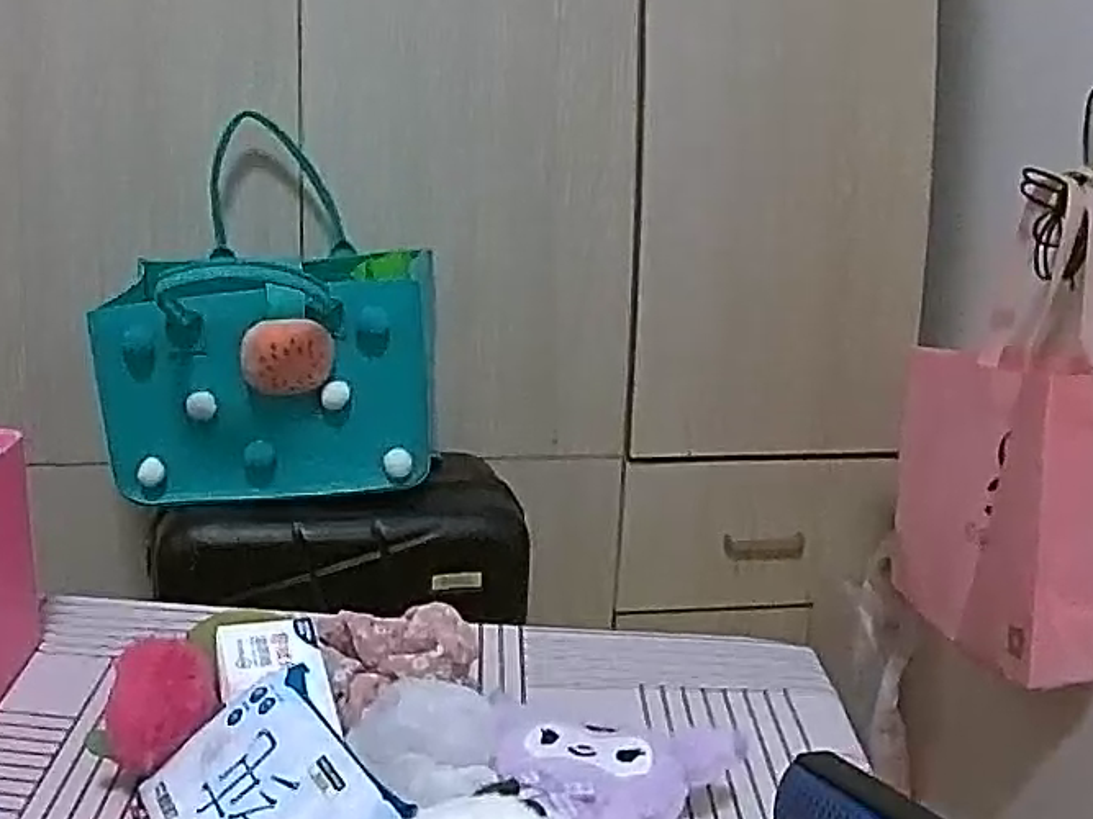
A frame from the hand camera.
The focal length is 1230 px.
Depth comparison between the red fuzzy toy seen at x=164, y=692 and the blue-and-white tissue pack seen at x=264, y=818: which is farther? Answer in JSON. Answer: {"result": "red fuzzy toy"}
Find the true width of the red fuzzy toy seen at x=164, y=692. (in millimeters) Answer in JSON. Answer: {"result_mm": 56}
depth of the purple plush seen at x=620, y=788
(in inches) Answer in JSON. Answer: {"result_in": 16.2}
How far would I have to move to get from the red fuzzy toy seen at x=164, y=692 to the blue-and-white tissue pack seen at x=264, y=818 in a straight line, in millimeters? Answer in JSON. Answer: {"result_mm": 85}
